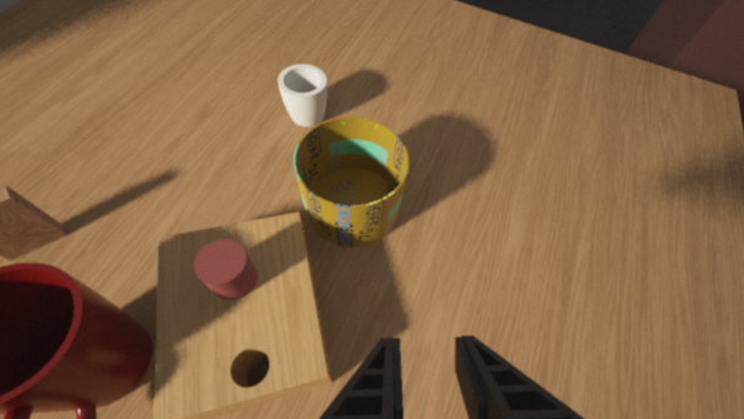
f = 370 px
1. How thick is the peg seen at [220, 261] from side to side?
32 millimeters
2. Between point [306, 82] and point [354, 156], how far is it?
109 millimeters
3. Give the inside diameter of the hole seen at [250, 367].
25 millimeters
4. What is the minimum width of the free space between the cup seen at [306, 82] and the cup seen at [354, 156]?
62 millimeters
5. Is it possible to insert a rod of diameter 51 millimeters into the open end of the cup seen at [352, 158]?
yes
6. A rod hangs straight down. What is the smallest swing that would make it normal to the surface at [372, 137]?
89°
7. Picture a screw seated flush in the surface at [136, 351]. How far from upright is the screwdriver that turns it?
85°
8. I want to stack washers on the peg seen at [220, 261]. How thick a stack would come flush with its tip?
33 millimeters
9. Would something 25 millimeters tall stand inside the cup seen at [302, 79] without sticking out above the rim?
yes
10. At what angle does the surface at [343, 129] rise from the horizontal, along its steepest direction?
89°
